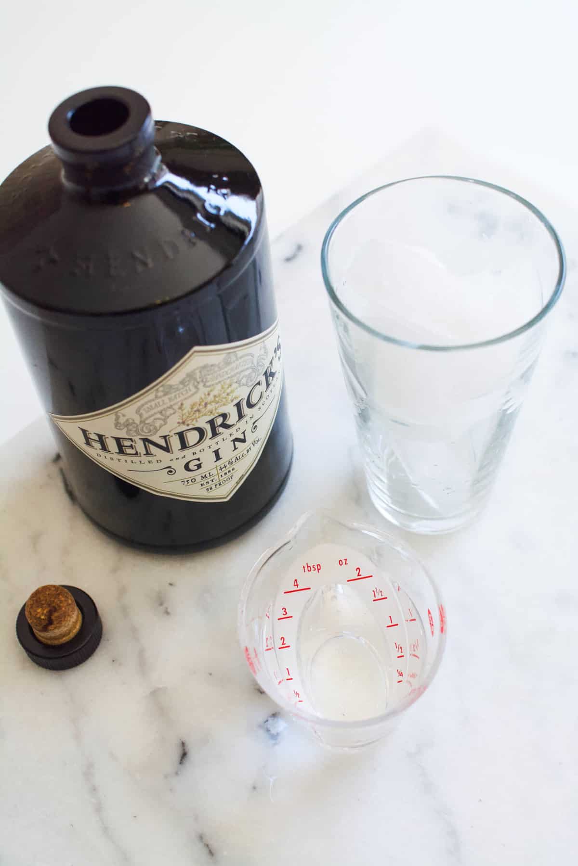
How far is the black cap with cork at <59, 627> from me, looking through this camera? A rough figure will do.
523 millimeters
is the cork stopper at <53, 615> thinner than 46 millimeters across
yes
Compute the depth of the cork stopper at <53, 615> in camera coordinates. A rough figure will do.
522 millimeters
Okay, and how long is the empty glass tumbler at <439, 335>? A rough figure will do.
134 millimeters
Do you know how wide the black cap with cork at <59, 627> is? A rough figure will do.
32 millimeters
